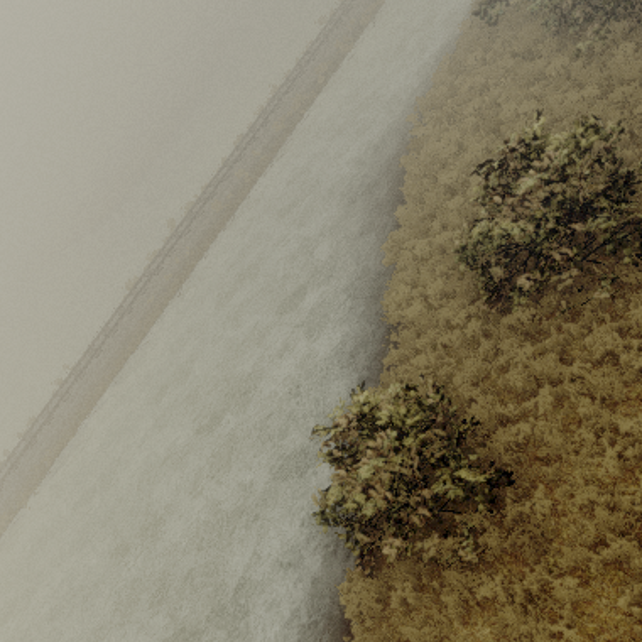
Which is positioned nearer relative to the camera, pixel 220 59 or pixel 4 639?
pixel 4 639

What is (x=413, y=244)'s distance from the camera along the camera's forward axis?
15645 mm

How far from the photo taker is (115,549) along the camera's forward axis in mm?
16582

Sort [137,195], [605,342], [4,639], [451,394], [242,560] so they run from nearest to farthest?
[605,342] → [451,394] → [242,560] → [4,639] → [137,195]

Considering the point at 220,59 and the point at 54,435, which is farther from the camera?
the point at 220,59

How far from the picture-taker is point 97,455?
22138mm

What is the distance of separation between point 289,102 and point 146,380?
764 inches

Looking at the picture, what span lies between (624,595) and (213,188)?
93.4ft

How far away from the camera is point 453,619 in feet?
28.9

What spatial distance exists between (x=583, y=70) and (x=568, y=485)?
37.8ft

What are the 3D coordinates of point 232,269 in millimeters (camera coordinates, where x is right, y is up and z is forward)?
(-4248, 2353, 24894)

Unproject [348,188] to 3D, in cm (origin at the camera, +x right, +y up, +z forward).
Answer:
(88, 509, 2189)

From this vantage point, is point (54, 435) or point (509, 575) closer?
point (509, 575)

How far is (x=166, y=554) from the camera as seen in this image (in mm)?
14731

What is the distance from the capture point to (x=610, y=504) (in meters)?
8.08

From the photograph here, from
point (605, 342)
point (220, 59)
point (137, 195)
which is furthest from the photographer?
point (220, 59)

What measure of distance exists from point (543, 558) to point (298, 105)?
28.7 metres

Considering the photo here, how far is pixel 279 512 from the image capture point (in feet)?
42.6

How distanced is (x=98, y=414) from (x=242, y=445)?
1251 cm

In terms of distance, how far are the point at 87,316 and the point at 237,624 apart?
104 ft

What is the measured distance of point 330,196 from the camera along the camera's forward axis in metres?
22.6
